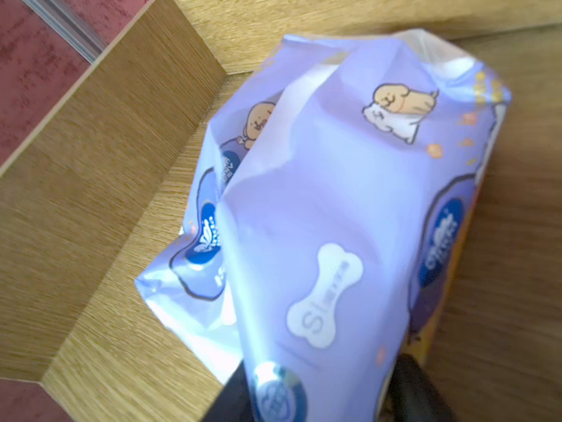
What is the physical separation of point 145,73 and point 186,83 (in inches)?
1.30

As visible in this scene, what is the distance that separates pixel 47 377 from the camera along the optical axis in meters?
0.218

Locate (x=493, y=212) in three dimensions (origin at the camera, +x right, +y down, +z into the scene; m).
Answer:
(0.088, 0.001, 0.120)

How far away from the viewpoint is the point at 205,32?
0.266 meters

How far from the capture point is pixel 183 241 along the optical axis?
133 mm

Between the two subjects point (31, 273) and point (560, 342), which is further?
point (31, 273)

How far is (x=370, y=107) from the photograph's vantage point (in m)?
0.097

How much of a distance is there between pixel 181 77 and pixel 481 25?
0.718ft

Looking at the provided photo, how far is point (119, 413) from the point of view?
17.5 cm

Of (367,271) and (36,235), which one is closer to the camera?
(367,271)

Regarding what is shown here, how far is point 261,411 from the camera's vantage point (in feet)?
0.236

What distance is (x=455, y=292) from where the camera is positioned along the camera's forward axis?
0.376 feet

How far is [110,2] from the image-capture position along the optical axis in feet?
1.627

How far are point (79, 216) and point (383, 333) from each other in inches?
8.46

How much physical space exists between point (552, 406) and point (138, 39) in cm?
29.0

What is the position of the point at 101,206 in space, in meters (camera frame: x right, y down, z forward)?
(-0.119, -0.003, 0.232)

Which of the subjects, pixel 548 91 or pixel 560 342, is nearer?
pixel 560 342
